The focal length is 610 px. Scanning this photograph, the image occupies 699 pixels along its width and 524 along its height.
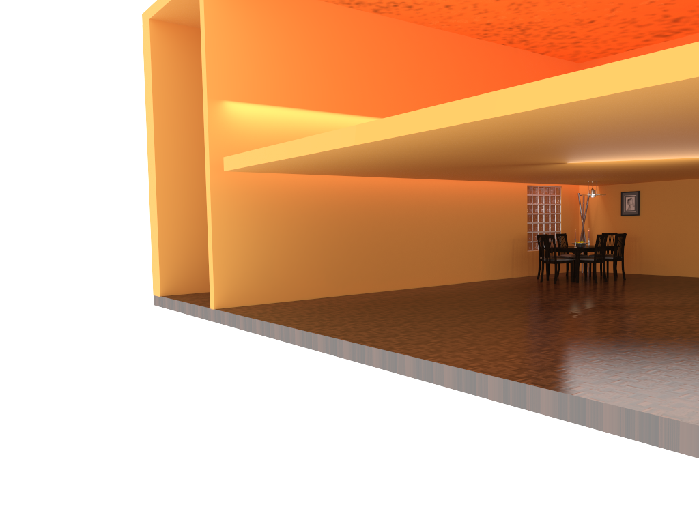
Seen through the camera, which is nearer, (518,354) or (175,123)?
(518,354)

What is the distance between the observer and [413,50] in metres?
9.56

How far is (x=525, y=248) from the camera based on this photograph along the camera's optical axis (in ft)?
37.4

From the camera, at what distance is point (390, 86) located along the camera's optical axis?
930 cm

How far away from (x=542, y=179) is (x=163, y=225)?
6044mm

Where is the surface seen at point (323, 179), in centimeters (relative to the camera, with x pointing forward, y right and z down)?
(864, -38, -118)

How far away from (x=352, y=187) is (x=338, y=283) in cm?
144

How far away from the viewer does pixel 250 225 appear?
7982mm

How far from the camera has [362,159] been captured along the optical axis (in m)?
6.28

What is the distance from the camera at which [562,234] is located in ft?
36.9

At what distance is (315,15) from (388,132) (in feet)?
14.6

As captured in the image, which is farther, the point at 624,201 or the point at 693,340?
the point at 624,201

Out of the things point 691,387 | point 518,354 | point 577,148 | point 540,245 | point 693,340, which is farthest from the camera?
point 540,245

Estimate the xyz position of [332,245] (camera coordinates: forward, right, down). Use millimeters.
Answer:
(8775, -242, -233)

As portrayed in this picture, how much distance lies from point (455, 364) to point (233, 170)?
12.9ft

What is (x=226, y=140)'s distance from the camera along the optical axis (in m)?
7.74

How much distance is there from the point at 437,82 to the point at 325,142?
503cm

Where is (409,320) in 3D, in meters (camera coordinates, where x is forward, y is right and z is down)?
(6.51, 0.64, 0.63)

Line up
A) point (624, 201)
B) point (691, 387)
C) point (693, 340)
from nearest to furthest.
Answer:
point (691, 387)
point (693, 340)
point (624, 201)

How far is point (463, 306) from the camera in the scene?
7.54 metres

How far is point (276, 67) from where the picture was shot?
813cm

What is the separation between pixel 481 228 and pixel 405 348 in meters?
6.05

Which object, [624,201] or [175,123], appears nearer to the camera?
[175,123]
